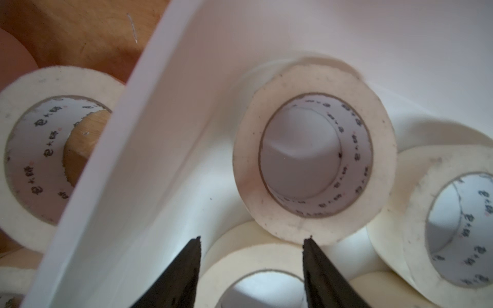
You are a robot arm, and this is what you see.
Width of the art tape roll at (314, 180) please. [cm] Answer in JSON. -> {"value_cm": 11.1}
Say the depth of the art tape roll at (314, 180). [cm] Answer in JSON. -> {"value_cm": 15.3}
